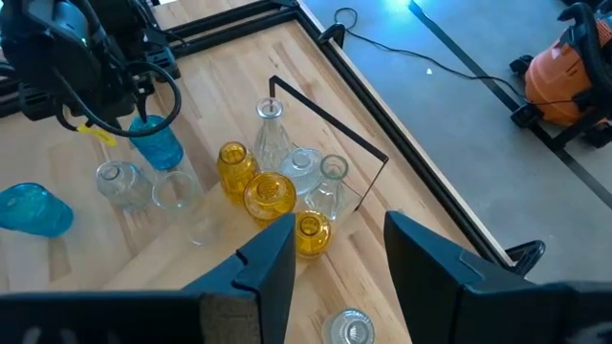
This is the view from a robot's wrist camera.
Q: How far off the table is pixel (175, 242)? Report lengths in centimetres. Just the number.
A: 4.4
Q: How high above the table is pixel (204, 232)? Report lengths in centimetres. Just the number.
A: 4.4
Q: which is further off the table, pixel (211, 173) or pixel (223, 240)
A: pixel (223, 240)
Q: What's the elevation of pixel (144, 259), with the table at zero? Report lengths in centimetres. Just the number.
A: 4.4
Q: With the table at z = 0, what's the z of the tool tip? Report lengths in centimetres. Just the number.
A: 41.6
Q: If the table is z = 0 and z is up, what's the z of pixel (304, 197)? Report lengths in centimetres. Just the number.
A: 4.8
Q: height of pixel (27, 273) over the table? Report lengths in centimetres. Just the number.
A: 0.0
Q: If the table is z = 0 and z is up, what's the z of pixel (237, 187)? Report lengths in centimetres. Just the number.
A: 10.6
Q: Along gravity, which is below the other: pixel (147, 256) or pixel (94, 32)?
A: pixel (147, 256)
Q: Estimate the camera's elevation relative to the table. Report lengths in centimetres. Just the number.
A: 52.1
